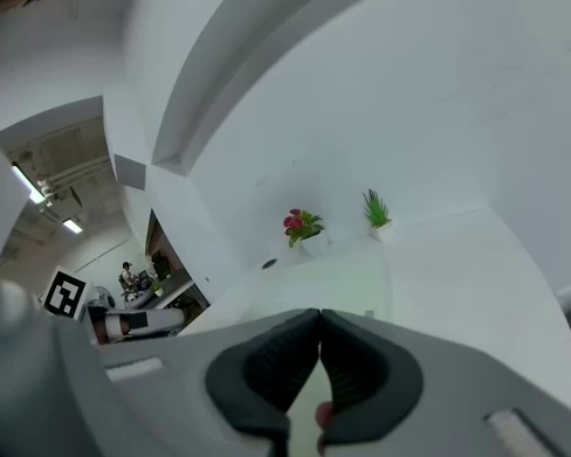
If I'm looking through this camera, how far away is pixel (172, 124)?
70.9 centimetres
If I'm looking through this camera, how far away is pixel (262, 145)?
57.4 centimetres
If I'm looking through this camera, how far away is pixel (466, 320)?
14.4 centimetres
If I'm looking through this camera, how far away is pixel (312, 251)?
53.3 centimetres
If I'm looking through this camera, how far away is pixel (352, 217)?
48.2 centimetres
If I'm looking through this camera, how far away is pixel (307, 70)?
37.2 centimetres
